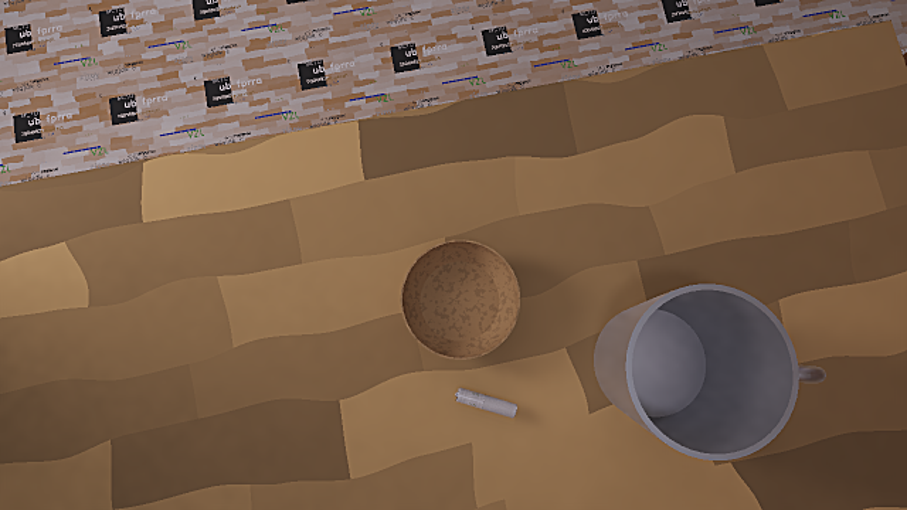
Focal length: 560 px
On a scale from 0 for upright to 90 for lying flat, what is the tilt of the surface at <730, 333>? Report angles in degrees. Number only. 4
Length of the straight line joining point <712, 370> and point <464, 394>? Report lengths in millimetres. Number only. 180
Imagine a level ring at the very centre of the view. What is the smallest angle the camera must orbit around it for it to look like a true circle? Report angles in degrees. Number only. 8
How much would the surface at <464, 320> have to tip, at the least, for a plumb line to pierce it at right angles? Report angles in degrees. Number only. 0
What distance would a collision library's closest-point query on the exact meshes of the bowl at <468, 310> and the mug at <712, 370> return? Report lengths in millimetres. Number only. 62
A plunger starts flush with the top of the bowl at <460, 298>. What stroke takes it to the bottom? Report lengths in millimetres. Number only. 23
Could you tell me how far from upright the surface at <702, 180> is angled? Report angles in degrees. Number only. 90
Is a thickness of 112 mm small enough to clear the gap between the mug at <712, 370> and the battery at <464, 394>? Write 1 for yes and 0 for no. 0
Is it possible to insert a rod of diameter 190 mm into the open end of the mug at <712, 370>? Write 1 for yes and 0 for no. 0
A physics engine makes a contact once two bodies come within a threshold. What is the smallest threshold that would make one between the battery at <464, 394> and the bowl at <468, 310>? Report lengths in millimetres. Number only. 27
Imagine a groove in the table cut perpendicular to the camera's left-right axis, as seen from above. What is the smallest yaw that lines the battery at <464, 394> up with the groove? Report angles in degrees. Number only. 77
